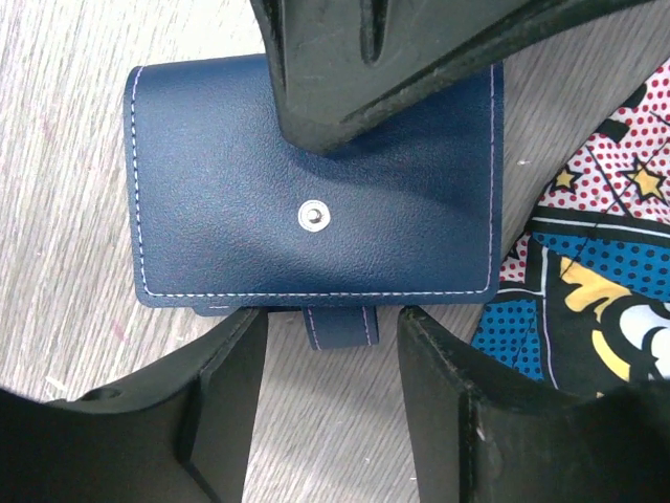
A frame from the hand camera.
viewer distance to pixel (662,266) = 0.13 m
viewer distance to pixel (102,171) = 0.15 m
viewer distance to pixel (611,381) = 0.15 m
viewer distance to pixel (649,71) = 0.13 m
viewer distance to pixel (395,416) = 0.17 m
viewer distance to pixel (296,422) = 0.17 m
